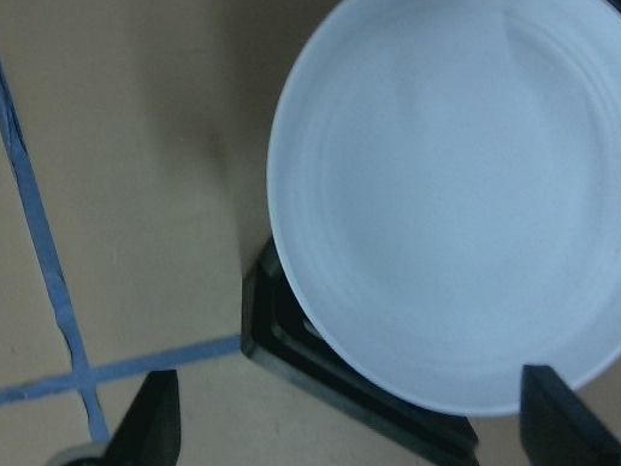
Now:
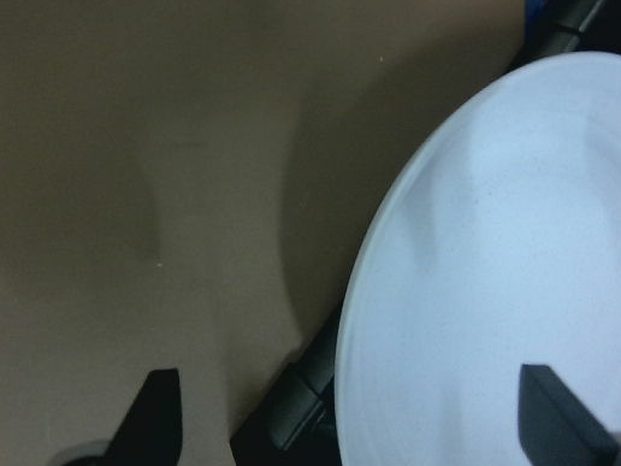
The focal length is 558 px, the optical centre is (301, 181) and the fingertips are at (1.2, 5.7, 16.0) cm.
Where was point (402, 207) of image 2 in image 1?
[318, 80]
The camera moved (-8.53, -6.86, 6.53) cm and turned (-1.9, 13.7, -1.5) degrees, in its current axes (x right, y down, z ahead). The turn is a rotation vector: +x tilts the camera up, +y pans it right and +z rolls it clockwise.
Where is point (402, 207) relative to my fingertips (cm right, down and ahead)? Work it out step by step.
Match in image 1: (318, 80)
Lens distortion: small
Corrected for the turn = (318, 80) rotated by (1.9, -13.7, 1.5) degrees = (186, 57)
Parallax in x = 186 - 402 = -216 px
Pixels from centre = 186 - 301 = -115 px
Depth = (focal length · move right - pixels from centre · move ahead) / parallax = (558 · (-8.53) - (-115) · 6.53) / (-216) = (-4759.74 - (-750.95)) / (-216) = -4008.79 / (-216) = 18.6 cm
Right of the camera = (x - centre x) · depth / focal length = (402 - 301) · 18.6 / 558 = 3.4 cm
Down from the camera = (y - centre y) · depth / focal length = (207 - 181) · 18.6 / 558 = 0.9 cm
Offset = (right, down, depth) - fingertips = (3.4, 0.9, 18.6) - (1.2, 5.7, 16.0) = (2.2, -4.8, 2.6) cm
If I closed now, would that point be between the fingertips? no
